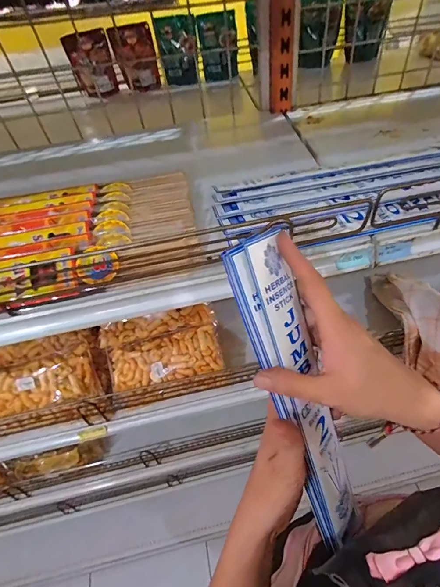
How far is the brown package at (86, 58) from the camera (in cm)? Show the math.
Edges: (83, 31), (103, 98)
Actual size ~ 15.2 cm
Size in the image = sqrt((103 - 83)**2 + (98 - 31)**2) = 70 px
Focal length ~ 340 px
Distance from the camera = focal length * actual size / size in the image = 340 * 15.2 / 70 = 73.8 cm
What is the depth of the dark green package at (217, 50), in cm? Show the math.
Edges: (214, 12), (223, 81)
Actual size ~ 15.7 cm
Size in the image = sqrt((223 - 214)**2 + (81 - 12)**2) = 70 px
Distance from the camera = focal length * actual size / size in the image = 340 * 15.7 / 70 = 76.3 cm
